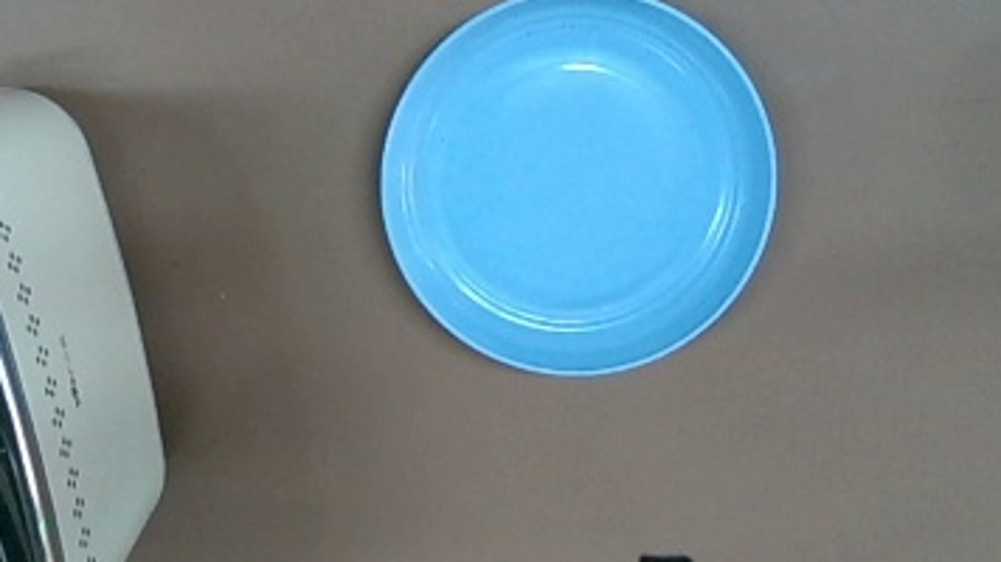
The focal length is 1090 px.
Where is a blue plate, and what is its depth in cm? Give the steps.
Location: (580, 153)
Endpoints: (383, 181), (774, 181)
Size in pixels = 774 − 383 = 391 px
True size ≈ 19.7 cm
Depth = focal length × true size / size in pixels = 1090 × 19.7 / 391 = 54.9 cm
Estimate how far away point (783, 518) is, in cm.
59.5
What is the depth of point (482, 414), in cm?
59.0
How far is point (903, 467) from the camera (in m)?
0.59
